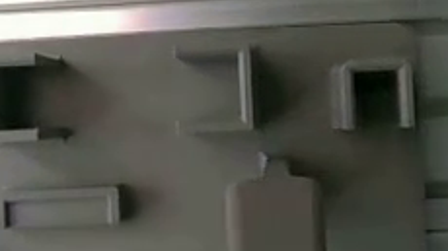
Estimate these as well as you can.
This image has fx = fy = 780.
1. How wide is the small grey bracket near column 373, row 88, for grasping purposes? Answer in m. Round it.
I'd put it at 0.04 m.
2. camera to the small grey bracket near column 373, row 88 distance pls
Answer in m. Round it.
Looks like 0.36 m.
